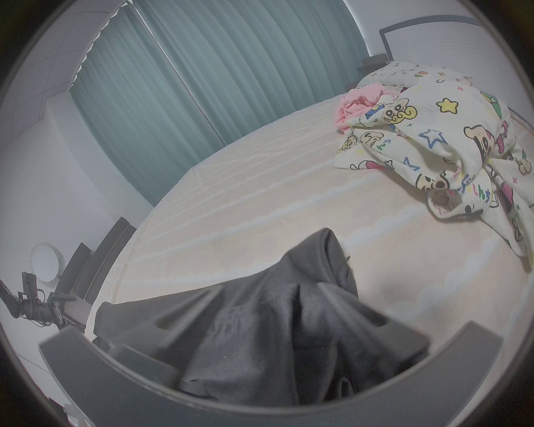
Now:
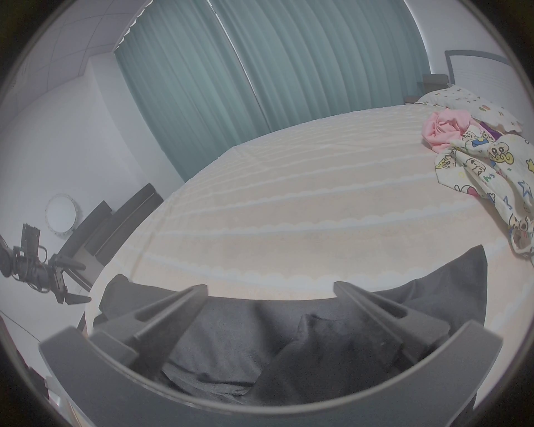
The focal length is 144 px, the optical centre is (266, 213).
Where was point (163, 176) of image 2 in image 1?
[133, 207]
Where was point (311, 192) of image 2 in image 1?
[226, 205]
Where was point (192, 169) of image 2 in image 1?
[159, 195]
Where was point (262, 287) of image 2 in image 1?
[182, 285]
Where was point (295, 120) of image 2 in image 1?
[246, 131]
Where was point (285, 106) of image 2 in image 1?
[234, 119]
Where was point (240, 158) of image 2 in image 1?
[193, 180]
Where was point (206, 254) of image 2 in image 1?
[157, 270]
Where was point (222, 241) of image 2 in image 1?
[167, 258]
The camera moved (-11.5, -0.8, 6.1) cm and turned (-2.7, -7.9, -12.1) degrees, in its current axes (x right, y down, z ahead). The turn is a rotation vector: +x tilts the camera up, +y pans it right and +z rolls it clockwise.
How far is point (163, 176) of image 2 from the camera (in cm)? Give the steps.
Match in image 1: (133, 207)
Lens distortion: too large to triangulate
Depth by eye ≈ 187.6 cm
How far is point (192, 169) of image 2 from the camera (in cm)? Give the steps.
Match in image 1: (159, 195)
Lens distortion: too large to triangulate
Depth by eye ≈ 199.1 cm
